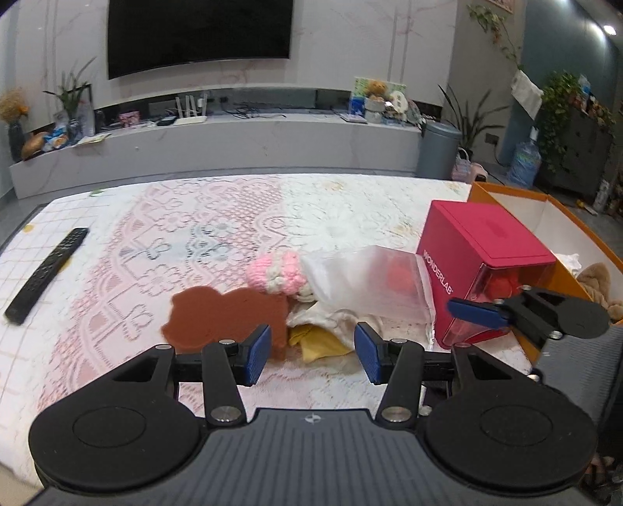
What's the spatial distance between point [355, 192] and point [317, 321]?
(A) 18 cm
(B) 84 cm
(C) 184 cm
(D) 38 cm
(D) 38 cm
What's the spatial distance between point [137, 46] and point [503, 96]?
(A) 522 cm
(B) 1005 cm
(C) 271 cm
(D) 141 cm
(C) 271 cm
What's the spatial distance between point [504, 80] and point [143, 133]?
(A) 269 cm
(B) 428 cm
(A) 269 cm
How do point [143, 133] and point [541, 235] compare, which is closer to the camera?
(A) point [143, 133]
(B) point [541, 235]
(B) point [541, 235]
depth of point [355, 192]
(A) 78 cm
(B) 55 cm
(B) 55 cm
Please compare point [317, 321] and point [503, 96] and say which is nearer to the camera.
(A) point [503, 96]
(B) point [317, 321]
(B) point [317, 321]
